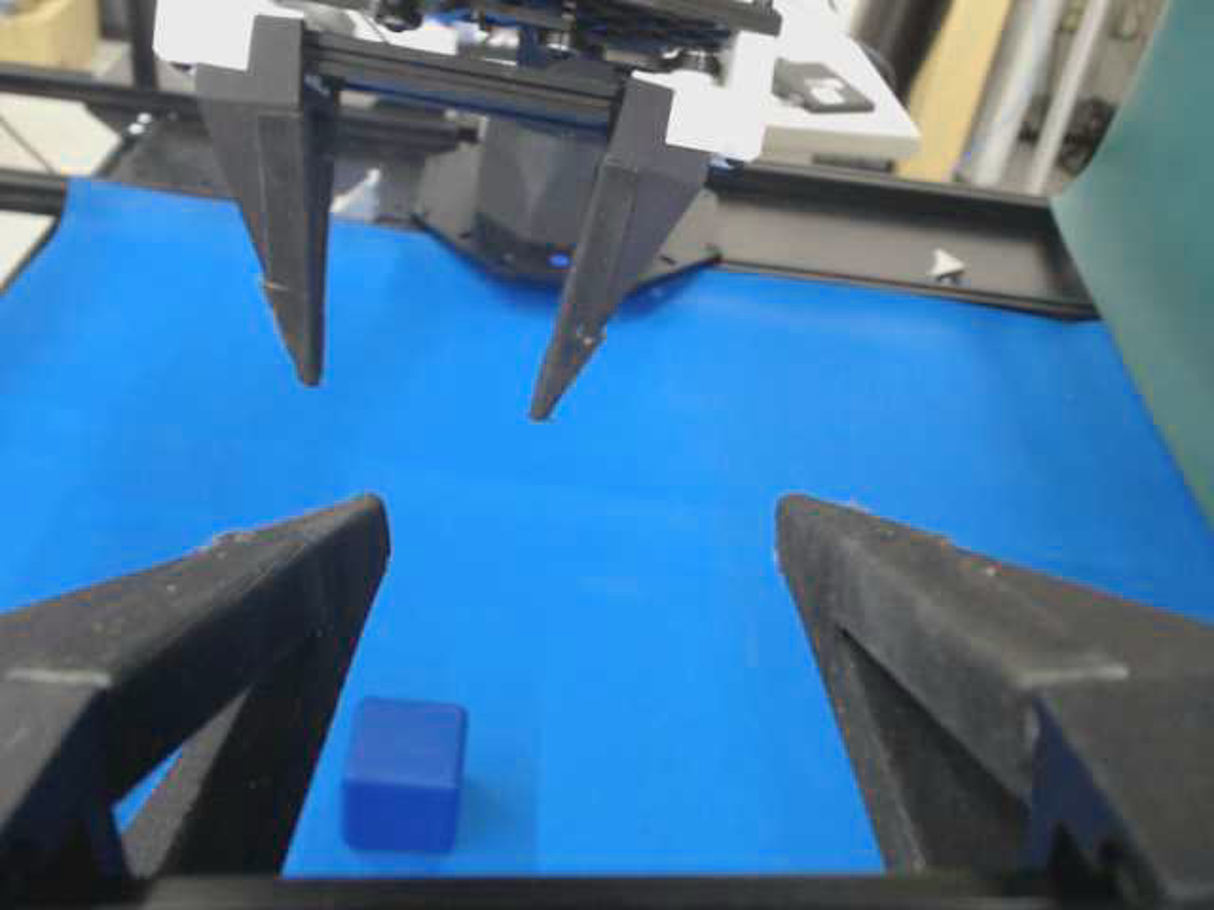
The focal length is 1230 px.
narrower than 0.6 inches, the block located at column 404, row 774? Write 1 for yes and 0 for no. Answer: 0
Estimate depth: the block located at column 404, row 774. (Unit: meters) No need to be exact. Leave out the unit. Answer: 0.41
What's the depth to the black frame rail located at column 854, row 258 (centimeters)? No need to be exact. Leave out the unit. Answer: 82
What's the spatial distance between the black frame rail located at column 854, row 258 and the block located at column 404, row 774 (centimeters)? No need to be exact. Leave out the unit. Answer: 53
